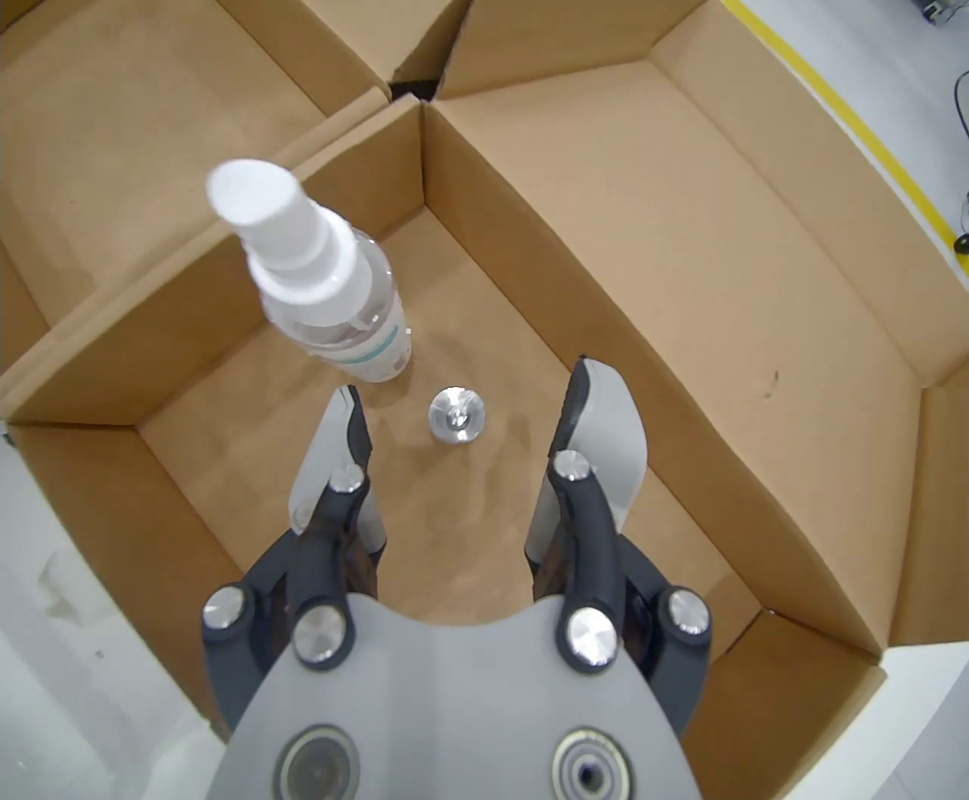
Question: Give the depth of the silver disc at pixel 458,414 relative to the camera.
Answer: 19.7 centimeters

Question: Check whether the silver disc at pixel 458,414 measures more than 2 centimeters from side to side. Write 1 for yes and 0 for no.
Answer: 1

